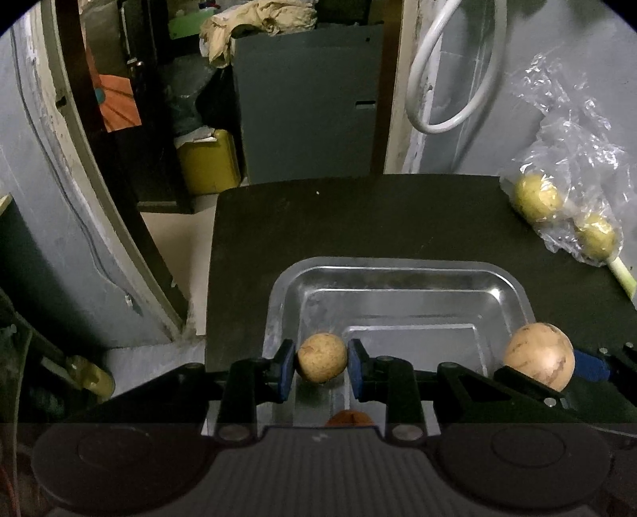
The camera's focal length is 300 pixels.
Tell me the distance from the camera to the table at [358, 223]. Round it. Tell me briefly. Its depth is about 27 cm.
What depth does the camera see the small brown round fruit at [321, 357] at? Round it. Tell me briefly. Roughly 13 cm from the viewpoint.
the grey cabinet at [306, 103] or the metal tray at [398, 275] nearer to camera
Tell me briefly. Closer: the metal tray
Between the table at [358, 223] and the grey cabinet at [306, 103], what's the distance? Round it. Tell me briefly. It comes to 73 cm.
